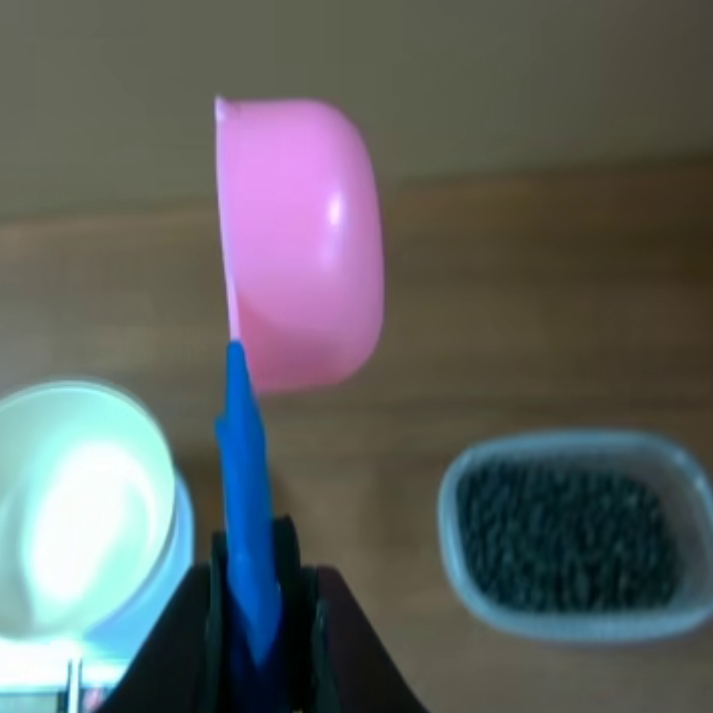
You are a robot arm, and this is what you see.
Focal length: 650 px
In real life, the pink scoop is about 55 mm long.
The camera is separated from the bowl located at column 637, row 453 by 412 mm.
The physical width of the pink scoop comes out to 28 mm.
